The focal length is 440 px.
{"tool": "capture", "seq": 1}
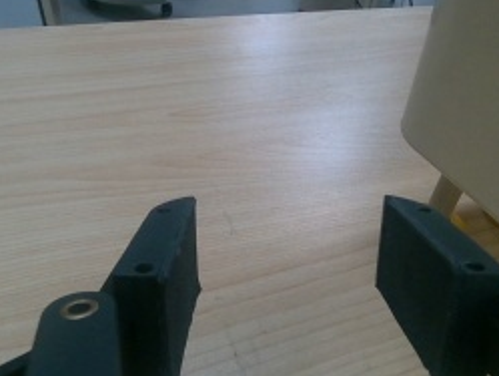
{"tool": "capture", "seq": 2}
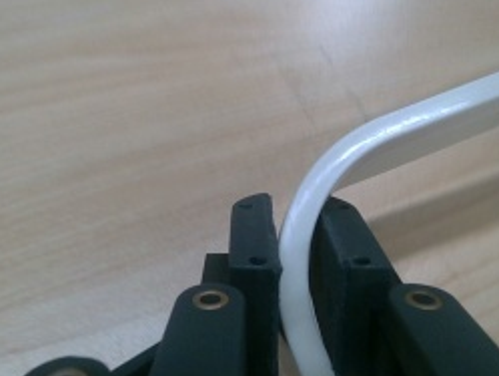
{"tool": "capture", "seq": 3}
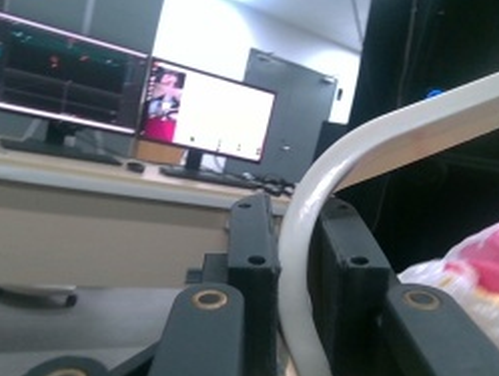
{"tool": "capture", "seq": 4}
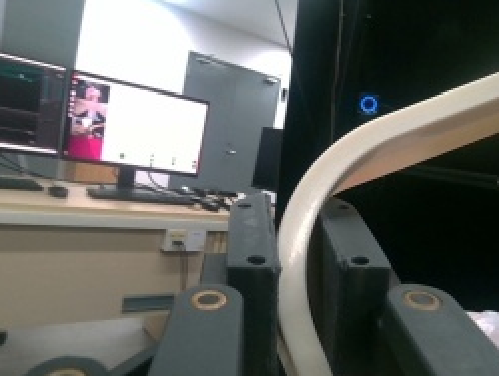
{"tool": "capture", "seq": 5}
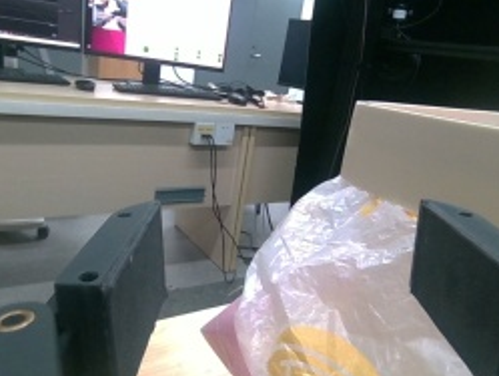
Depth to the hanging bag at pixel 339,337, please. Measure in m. 0.141
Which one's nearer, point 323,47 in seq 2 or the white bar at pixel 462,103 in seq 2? white bar at pixel 462,103 in seq 2
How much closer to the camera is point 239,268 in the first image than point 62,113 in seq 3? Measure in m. 1.464
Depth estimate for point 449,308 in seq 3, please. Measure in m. 0.068
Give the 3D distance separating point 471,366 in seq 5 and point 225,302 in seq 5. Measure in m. 1.656
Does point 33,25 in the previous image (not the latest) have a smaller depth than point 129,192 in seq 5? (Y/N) N
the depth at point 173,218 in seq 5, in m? 2.313
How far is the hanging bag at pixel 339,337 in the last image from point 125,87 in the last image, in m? 1.662
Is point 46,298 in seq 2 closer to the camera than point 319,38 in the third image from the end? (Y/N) Y
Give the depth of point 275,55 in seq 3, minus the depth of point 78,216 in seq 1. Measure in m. 4.634
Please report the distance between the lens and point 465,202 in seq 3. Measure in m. 1.471
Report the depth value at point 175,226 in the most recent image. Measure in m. 2.260
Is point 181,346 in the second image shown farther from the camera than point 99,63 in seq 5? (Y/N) N
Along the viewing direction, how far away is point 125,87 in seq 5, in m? 1.667
